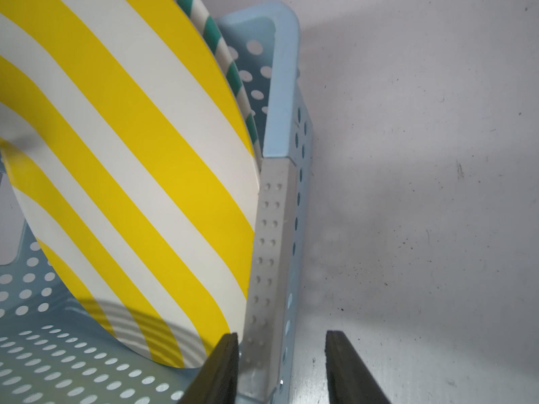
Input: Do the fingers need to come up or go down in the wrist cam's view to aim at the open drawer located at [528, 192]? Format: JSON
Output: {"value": null}
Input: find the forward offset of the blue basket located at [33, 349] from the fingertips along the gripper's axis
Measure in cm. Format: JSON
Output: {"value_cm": 6}
